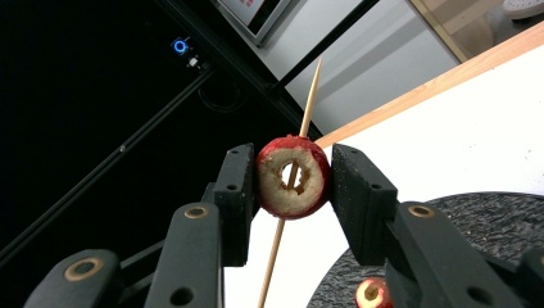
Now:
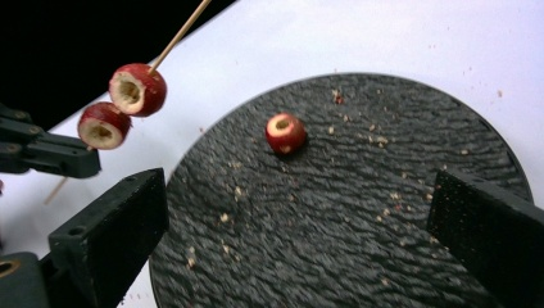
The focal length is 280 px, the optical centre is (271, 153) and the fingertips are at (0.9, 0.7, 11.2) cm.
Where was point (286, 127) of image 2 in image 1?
[377, 294]
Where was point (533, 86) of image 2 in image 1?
out of view
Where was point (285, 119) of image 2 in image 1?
[371, 284]
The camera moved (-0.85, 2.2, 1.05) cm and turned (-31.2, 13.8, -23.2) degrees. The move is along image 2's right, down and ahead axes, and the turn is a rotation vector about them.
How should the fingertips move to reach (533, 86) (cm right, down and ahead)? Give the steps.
Same point in image 1: out of view, so can't triangulate
Depth by eye ≈ 18.2 cm
Right of the camera ≈ 17.2 cm
Down from the camera ≈ -4.4 cm
From the fingertips = (right, down, depth) − fingertips = (17.2, -4.4, 18.2) − (0.9, 0.7, 11.2) = (16.3, -5.1, 7.0) cm
If I closed now, would that point be between the fingertips? no
